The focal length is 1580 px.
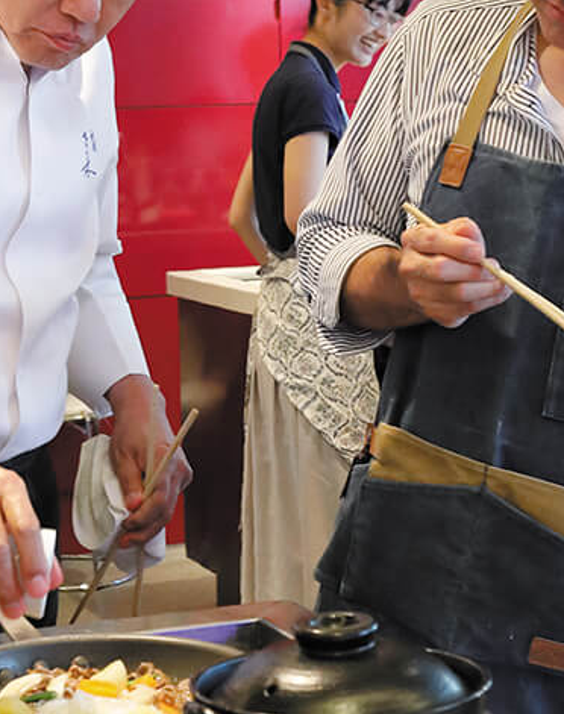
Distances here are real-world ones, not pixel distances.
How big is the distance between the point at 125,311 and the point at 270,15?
406cm

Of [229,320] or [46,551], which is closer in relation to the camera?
[46,551]

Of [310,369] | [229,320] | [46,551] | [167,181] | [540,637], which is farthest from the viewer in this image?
[167,181]

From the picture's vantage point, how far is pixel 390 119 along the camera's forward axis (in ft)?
6.13

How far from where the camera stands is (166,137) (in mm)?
5738

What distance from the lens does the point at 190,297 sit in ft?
16.2

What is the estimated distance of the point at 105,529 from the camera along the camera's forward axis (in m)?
1.78

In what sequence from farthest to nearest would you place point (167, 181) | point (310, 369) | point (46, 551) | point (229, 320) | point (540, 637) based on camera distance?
point (167, 181)
point (229, 320)
point (310, 369)
point (540, 637)
point (46, 551)

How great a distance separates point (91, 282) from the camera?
1.98 meters

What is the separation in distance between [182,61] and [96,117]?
391 cm

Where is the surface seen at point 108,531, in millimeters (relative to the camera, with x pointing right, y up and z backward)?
(-195, -195, -1773)

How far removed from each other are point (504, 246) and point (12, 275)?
54cm

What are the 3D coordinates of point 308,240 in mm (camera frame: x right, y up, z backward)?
(32, 142, -1920)

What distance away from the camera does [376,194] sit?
1.89 metres

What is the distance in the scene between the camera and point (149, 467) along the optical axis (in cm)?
178

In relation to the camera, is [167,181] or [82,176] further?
[167,181]

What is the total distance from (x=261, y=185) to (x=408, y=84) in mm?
2477

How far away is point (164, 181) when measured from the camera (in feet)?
18.8

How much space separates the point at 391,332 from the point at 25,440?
18.7 inches

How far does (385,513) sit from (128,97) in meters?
4.12

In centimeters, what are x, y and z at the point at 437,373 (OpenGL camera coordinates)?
(17, -2, -176)

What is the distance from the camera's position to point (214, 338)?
4.78 m
